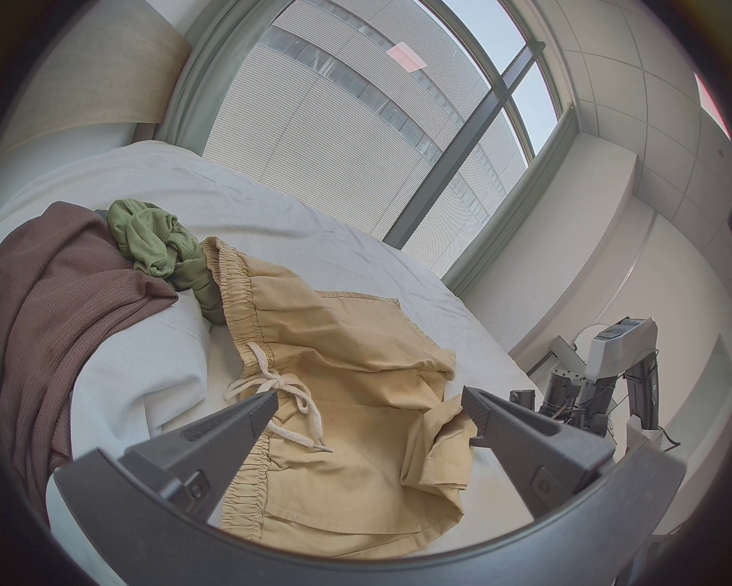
- I'm trying to tell which is farther from the camera, the spot at (x=346, y=463) or the spot at (x=390, y=163). Use a full sentence.
- Between the spot at (x=346, y=463) and the spot at (x=390, y=163), the object deeper in the scene is the spot at (x=390, y=163).
- distance camera the spot at (x=325, y=339)
(in centimeters) Use a full sentence.
- The z-distance from the camera to the spot at (x=325, y=339) is 19.0 cm.
- Which is nearest the camera out of the spot at (x=364, y=436) and the spot at (x=274, y=155)? Use a full sentence.
- Measured from the camera, the closer of the spot at (x=364, y=436) and the spot at (x=274, y=155) is the spot at (x=364, y=436).
